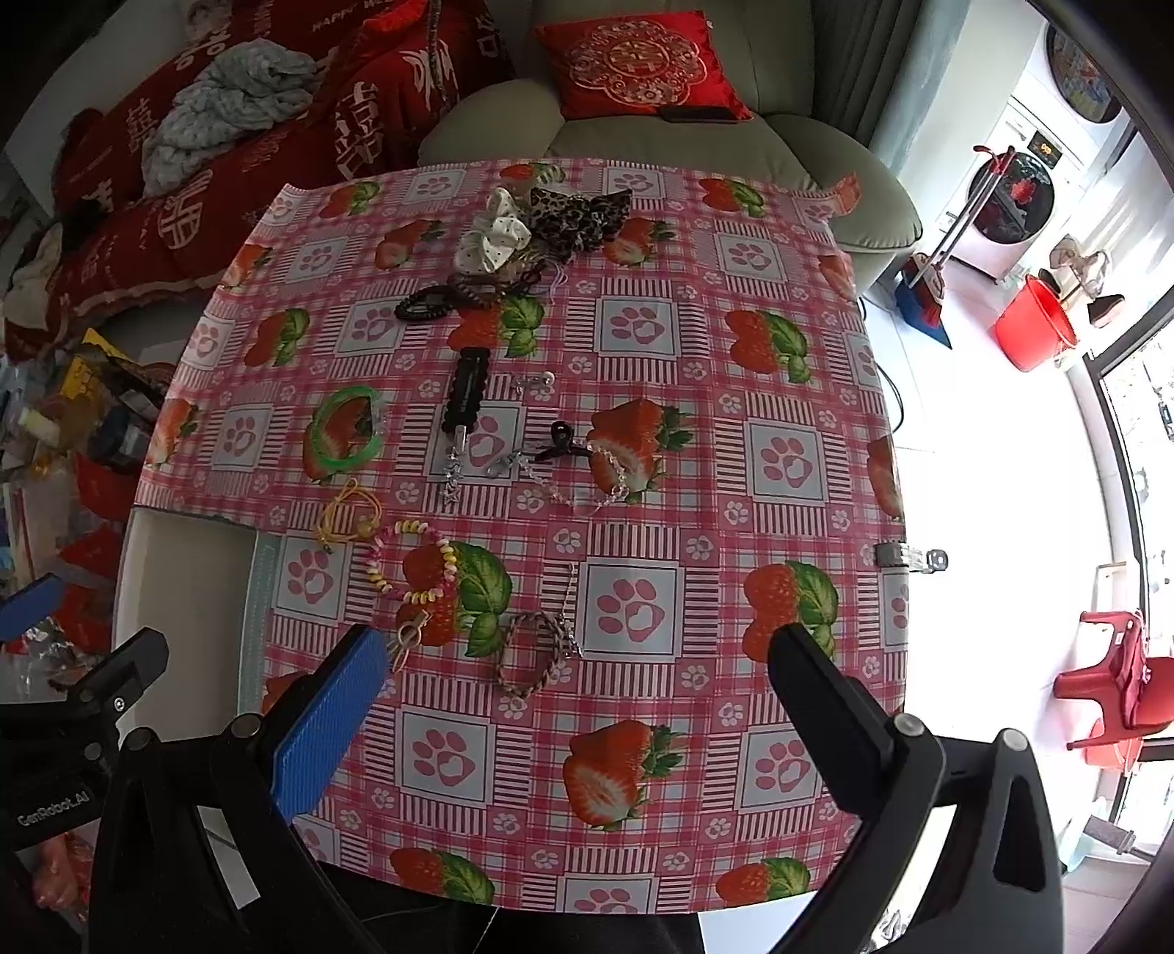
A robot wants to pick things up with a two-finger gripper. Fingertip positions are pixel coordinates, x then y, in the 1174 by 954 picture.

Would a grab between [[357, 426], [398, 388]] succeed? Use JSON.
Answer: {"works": true}

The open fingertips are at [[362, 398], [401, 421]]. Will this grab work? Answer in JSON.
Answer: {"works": false, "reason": "slips"}

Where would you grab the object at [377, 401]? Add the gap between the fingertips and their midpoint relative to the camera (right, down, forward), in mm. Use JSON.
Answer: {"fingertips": [[356, 418], [407, 401]], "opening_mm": 50, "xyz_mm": [-168, -79, 359]}

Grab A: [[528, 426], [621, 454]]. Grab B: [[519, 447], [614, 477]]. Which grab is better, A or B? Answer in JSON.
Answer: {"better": "A", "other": "slips"}

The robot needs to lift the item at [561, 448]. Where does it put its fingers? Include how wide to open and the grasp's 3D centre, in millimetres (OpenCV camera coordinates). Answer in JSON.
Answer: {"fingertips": [[564, 487], [566, 406]], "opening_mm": 69, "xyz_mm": [-8, -43, 345]}

